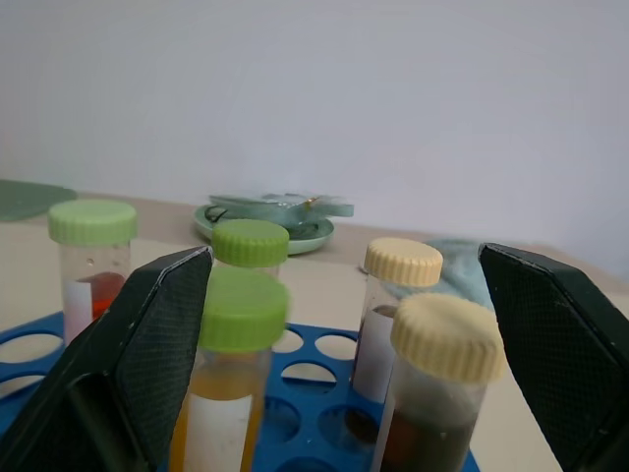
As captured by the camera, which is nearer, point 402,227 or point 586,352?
point 586,352

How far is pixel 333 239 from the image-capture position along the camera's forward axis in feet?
1.88

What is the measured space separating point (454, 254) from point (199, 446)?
392 millimetres

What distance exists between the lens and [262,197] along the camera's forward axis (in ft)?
1.88

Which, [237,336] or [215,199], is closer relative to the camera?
[237,336]

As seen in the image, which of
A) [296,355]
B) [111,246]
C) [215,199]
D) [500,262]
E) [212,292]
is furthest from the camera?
[215,199]

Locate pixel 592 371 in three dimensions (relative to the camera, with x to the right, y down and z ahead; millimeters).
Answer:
(45, 21, 61)

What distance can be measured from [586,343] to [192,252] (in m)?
0.08

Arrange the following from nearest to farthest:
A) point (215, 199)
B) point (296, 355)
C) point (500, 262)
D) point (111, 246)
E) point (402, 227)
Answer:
1. point (500, 262)
2. point (111, 246)
3. point (296, 355)
4. point (215, 199)
5. point (402, 227)

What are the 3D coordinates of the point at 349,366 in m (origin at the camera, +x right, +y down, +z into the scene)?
(0.022, 0.069, 0.210)

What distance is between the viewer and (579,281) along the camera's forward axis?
7.0cm

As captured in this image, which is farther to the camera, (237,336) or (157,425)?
(237,336)

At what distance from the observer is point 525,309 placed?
0.08 meters

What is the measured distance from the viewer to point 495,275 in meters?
0.09

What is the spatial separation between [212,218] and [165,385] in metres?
0.48

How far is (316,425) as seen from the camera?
166 millimetres

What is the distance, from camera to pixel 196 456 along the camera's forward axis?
0.394 feet

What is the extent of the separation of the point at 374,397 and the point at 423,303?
0.280ft

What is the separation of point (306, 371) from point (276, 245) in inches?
3.49

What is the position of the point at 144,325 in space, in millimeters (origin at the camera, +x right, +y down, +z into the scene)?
(-27, 14, 63)

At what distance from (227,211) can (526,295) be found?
469 mm

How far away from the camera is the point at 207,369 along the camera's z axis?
108 mm

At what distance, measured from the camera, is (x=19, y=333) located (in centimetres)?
19.9
